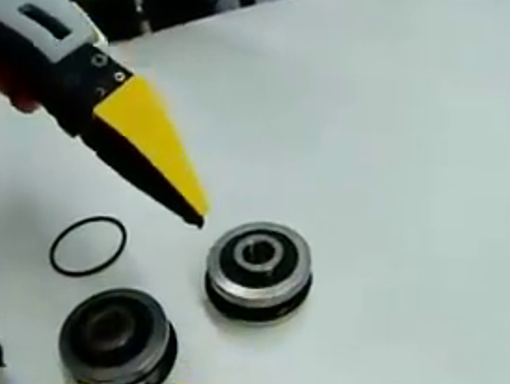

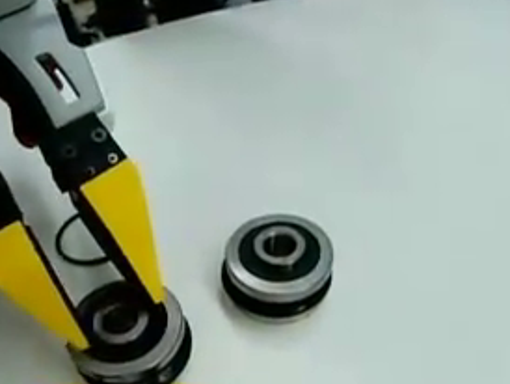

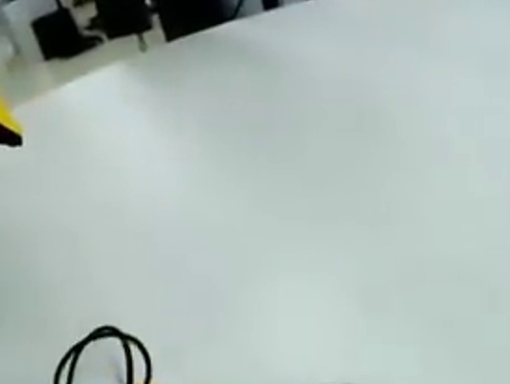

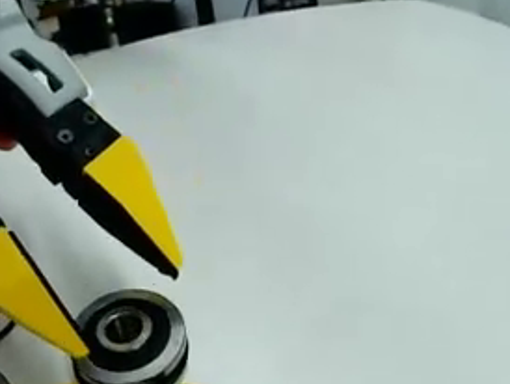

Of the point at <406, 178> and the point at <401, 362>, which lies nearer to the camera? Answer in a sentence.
The nearer to the camera, of the point at <406, 178> and the point at <401, 362>, is the point at <401, 362>.
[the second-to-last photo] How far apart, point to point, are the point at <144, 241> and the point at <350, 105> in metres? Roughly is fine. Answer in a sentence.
distance from the point at <144, 241> to the point at <350, 105> is roughly 0.18 m
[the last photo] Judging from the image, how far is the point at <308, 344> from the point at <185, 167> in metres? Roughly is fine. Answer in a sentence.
The estimated distance from the point at <185, 167> to the point at <308, 344> is 0.14 m.
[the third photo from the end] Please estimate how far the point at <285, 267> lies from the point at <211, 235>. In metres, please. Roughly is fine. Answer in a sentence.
distance from the point at <285, 267> to the point at <211, 235> is roughly 0.05 m
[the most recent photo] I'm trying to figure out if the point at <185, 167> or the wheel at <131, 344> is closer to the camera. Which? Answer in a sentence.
Of the point at <185, 167> and the wheel at <131, 344>, the camera is closer to the wheel at <131, 344>.
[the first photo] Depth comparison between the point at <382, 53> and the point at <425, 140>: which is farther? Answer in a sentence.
For the point at <382, 53> versus the point at <425, 140>, the deeper object is the point at <382, 53>.
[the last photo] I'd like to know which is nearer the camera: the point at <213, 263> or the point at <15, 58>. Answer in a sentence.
Of the point at <213, 263> and the point at <15, 58>, the camera is closer to the point at <15, 58>.
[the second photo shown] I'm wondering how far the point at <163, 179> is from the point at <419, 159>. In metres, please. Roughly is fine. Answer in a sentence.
A string stretched from the point at <419, 159> to the point at <163, 179> would measure 0.15 m.
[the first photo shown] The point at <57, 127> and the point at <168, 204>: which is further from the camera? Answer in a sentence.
Of the point at <57, 127> and the point at <168, 204>, the more distant from the viewpoint is the point at <57, 127>.
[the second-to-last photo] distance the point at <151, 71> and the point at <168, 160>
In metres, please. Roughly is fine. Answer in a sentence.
Measured point to point, the point at <151, 71> and the point at <168, 160> are 0.18 m apart.
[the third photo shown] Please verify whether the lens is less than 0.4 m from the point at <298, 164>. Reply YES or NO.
YES
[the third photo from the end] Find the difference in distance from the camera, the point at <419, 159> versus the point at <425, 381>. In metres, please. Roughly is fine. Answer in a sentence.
Seen from the camera, the point at <419, 159> lies further off than the point at <425, 381> by about 0.10 m.
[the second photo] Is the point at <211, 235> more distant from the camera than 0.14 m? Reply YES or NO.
YES
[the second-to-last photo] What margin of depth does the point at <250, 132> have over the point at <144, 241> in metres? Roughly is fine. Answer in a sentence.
Along the depth axis, the point at <250, 132> lies beyond the point at <144, 241> by 0.07 m.
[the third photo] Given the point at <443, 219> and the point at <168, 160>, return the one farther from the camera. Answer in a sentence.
Ranking the point at <443, 219> and the point at <168, 160> by depth, the farther comes out as the point at <168, 160>.
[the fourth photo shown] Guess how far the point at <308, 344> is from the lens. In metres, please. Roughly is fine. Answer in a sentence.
In camera coordinates, the point at <308, 344> has a depth of 0.14 m.
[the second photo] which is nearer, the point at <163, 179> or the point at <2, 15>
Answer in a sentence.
Comparing the point at <163, 179> and the point at <2, 15>, the smaller distance from the camera belongs to the point at <2, 15>.
